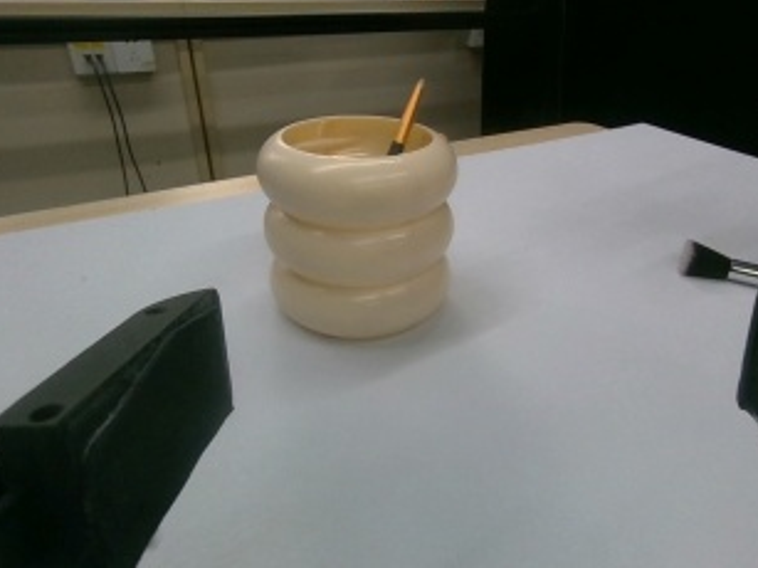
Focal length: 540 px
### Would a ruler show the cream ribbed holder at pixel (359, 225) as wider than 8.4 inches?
Nope

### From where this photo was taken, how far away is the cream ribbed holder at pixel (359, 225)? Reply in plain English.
Its depth is about 9.9 inches.

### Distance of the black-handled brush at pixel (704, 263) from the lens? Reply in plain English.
It's roughly 13.9 inches from the lens.

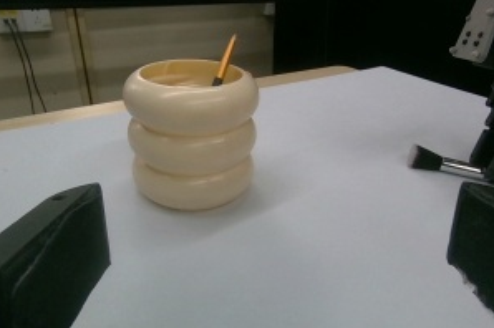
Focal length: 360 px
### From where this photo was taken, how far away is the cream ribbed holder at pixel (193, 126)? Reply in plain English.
Its depth is about 9.6 inches.

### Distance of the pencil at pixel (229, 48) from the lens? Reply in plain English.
It's roughly 11.5 inches from the lens.

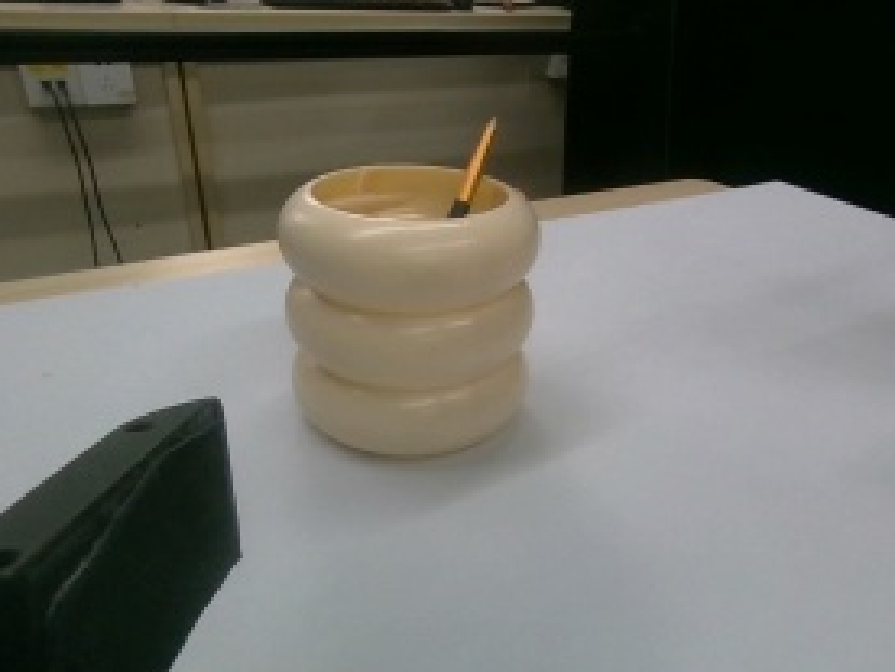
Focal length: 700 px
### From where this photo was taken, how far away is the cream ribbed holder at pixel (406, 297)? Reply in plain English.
Its depth is about 9.8 inches.

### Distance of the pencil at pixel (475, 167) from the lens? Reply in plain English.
It's roughly 11.6 inches from the lens.

